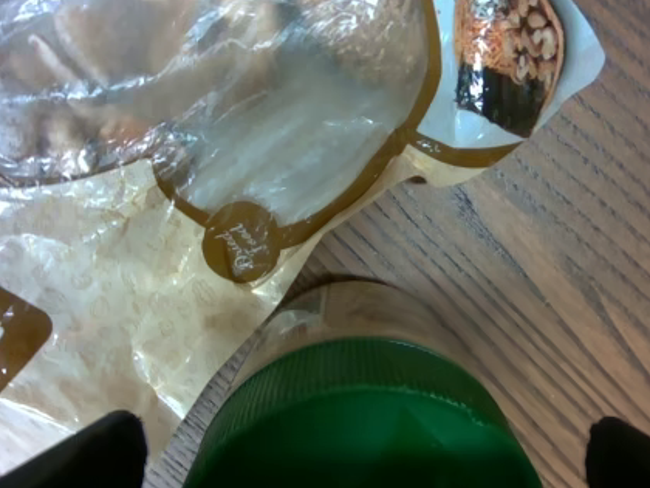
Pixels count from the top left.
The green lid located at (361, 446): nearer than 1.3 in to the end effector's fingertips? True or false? True
